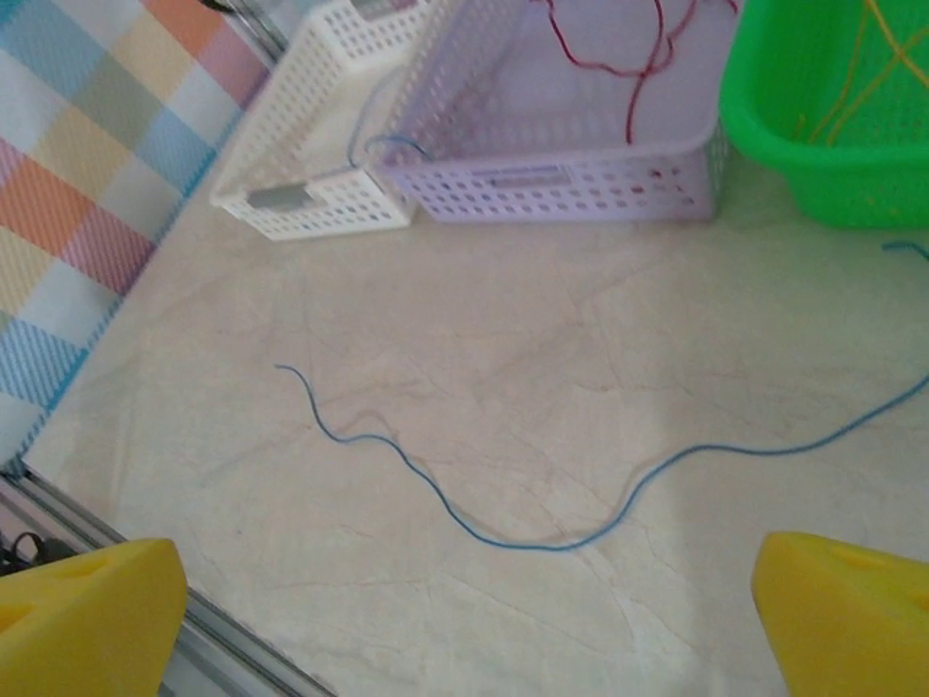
How far do the fingertips need to slide left or right to match up with the bright green basket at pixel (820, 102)? Use centimetres.
Answer: 23.8 to the right
How much does the wrist need to advance for the fingertips to be even with the bright green basket? Use centimetres.
Answer: 34.3
